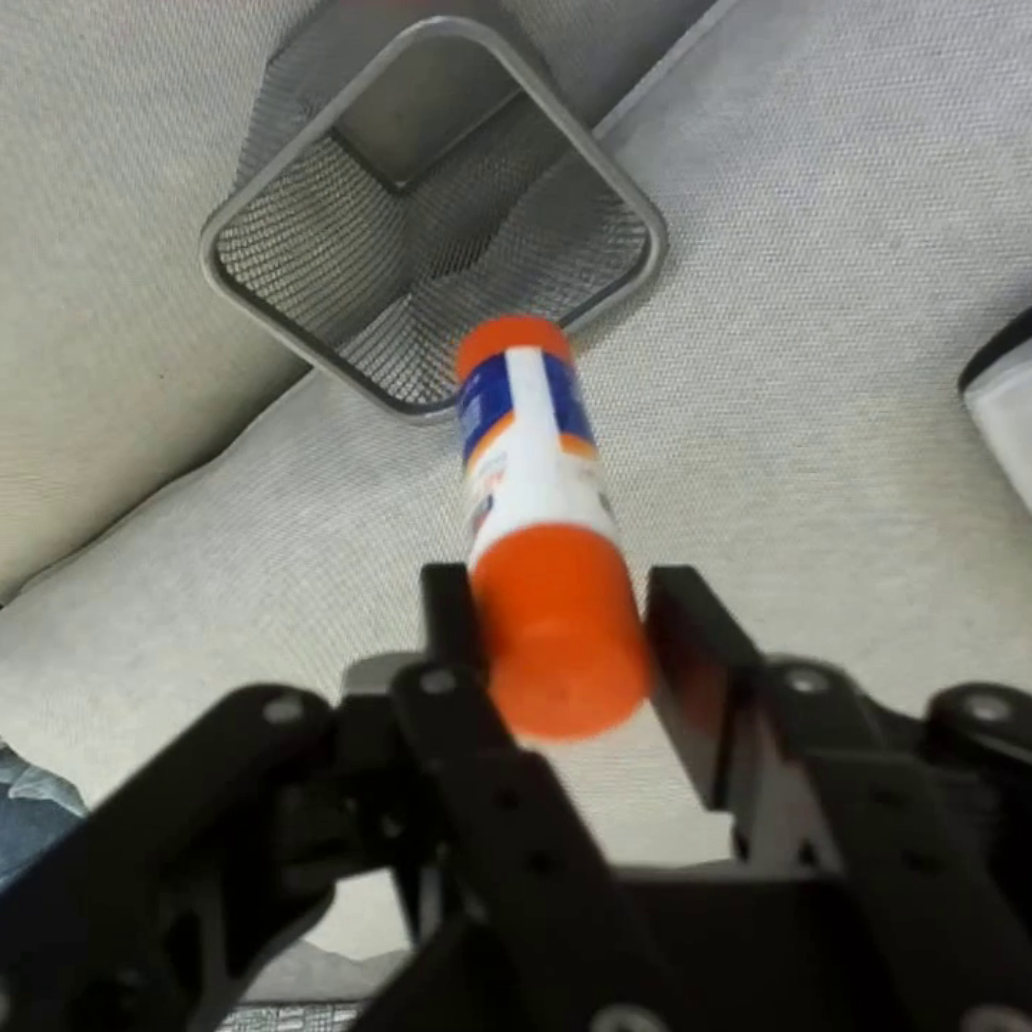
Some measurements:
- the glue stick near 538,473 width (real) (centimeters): 2.5
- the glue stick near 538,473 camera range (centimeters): 18.7
